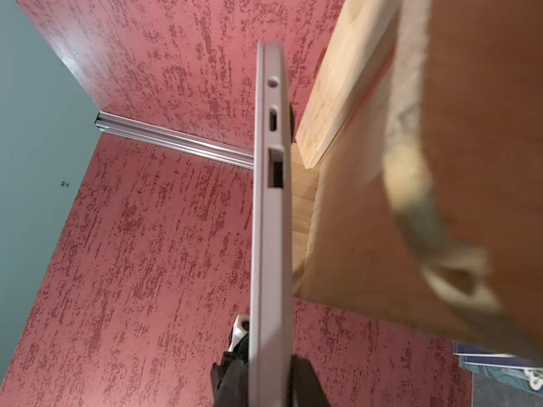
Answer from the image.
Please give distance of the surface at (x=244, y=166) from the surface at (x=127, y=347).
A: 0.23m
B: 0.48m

B

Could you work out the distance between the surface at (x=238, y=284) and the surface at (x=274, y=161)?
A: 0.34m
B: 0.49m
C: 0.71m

C

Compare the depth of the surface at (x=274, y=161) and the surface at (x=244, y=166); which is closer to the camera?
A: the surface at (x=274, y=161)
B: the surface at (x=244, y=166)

A

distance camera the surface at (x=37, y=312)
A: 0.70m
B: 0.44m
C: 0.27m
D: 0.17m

A

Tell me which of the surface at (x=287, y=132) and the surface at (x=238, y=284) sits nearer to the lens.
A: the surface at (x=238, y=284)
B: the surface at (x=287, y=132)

B

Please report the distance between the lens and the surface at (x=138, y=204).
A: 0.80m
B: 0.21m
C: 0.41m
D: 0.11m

A

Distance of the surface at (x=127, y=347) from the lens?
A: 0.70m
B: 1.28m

A

